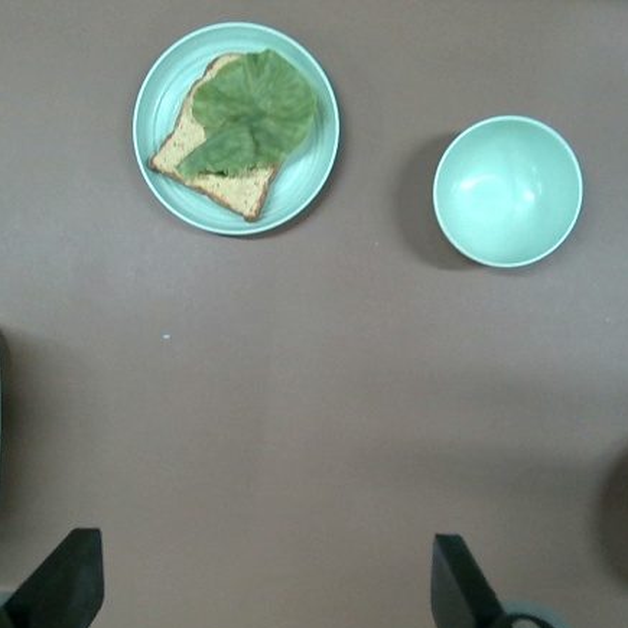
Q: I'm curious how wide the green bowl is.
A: ~141 mm
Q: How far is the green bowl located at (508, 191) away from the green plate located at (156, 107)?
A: ~359 mm
